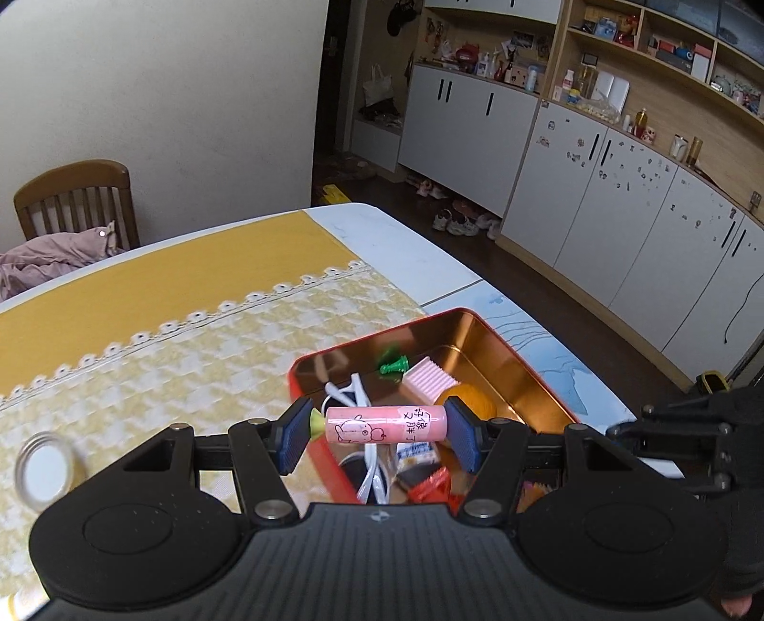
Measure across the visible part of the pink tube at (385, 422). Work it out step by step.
True size ≈ 1.6 cm
Opposite edges: (385, 406), (386, 443)
Size in pixels = sqrt((386 - 385)^2 + (443 - 406)^2) = 37 px
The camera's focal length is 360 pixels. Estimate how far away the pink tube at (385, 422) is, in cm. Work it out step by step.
Depth = focal length * true size / size in pixels = 360 * 1.6 / 37 = 15.6 cm
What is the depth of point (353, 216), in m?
0.570
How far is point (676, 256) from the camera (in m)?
1.260
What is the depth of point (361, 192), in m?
2.439
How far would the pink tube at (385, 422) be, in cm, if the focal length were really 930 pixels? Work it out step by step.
Depth = focal length * true size / size in pixels = 930 * 1.6 / 37 = 40.2 cm
